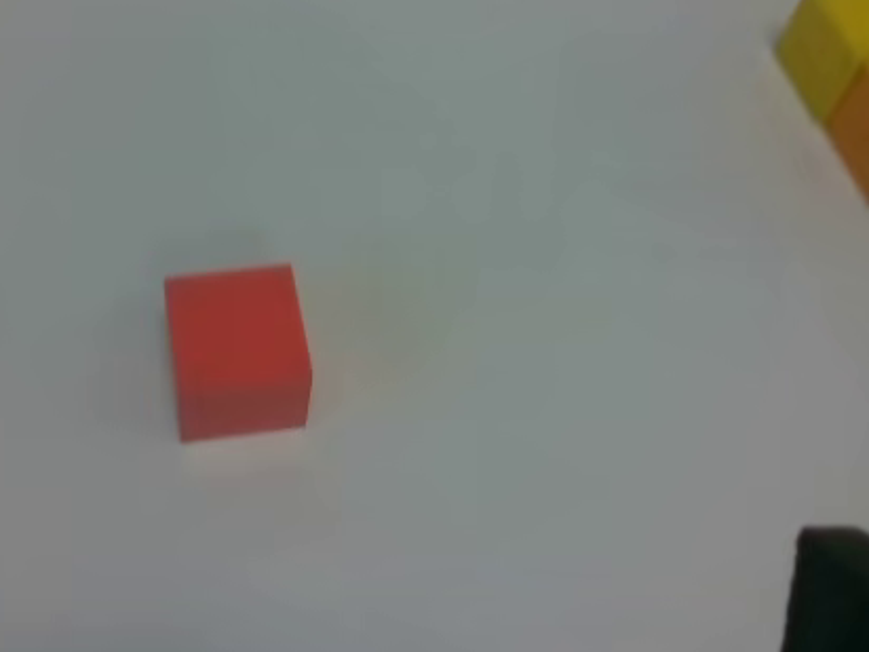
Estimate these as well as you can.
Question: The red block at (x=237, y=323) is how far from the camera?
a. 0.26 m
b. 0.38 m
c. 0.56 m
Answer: b.

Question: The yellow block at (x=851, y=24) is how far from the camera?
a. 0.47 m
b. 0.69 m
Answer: a.

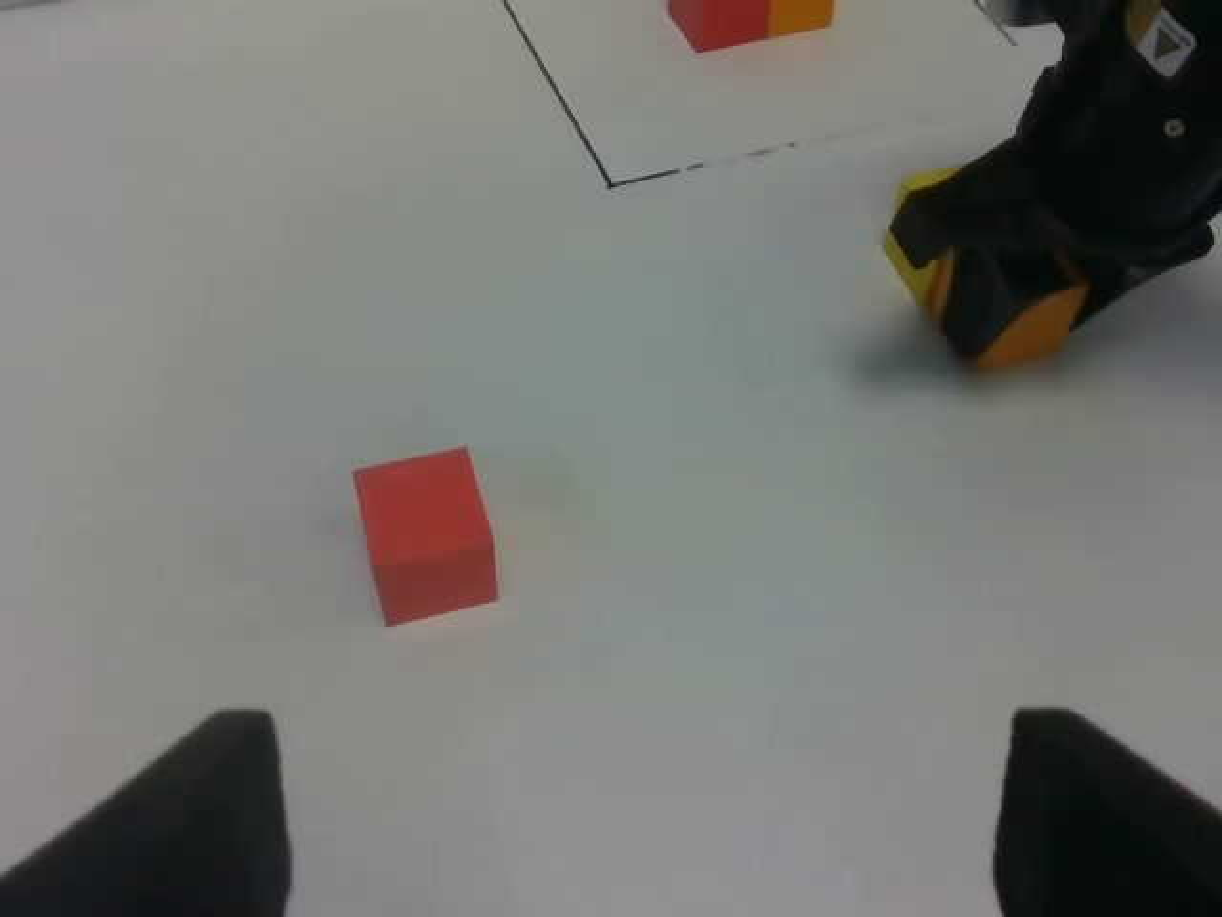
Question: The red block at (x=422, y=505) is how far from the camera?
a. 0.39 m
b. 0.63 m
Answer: a.

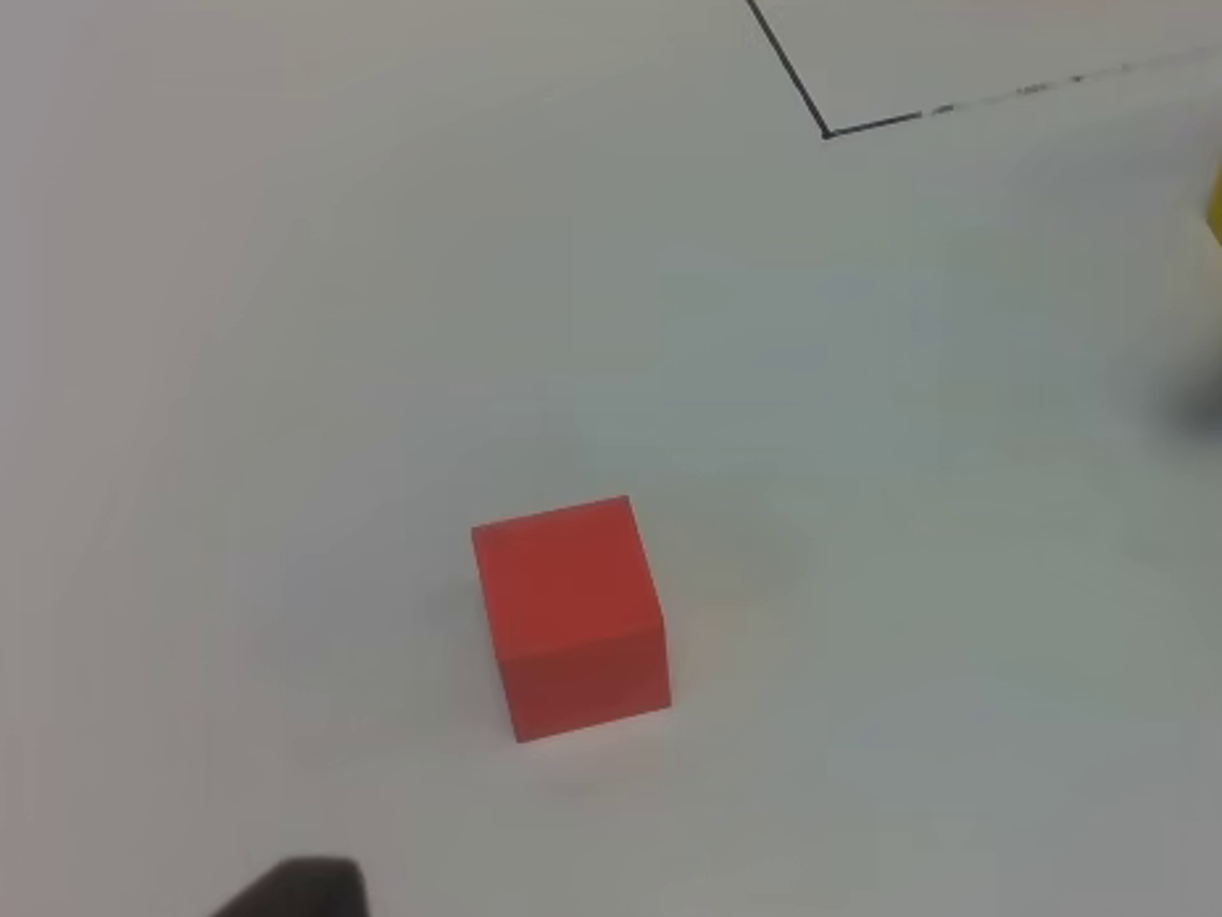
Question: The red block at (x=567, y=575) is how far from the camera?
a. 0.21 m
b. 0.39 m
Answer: b.

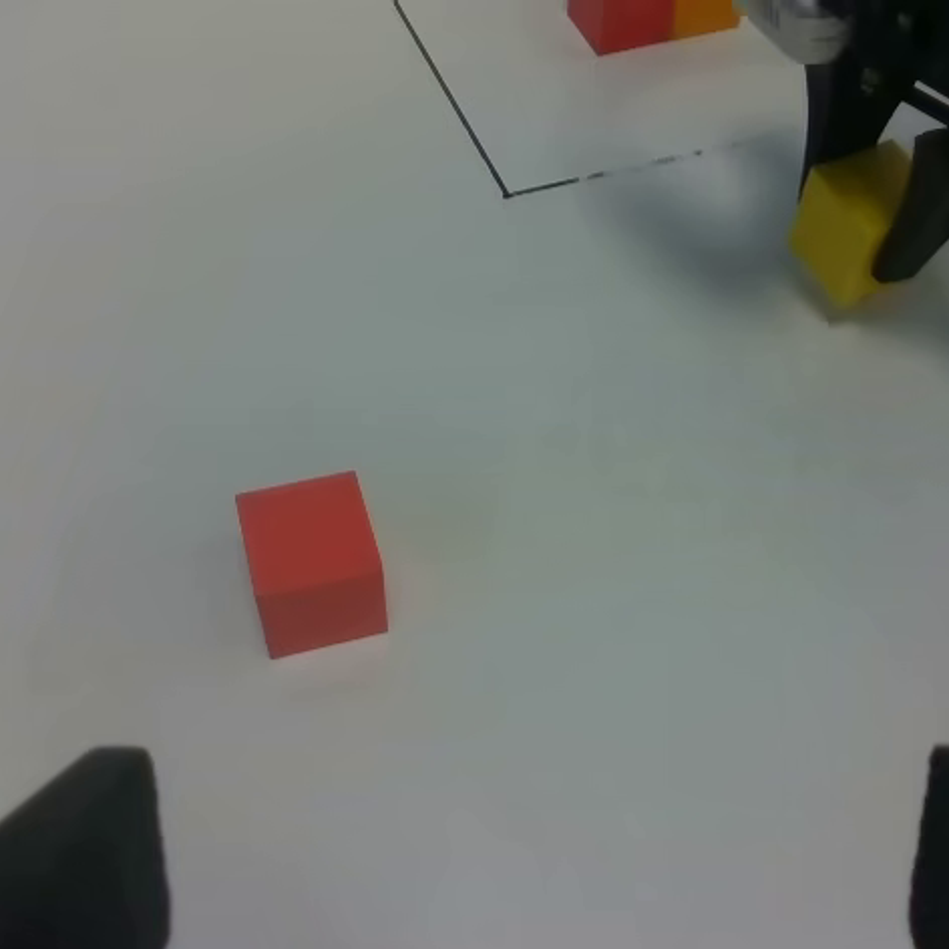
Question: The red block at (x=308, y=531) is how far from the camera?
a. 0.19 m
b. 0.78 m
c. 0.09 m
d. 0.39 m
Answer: d.

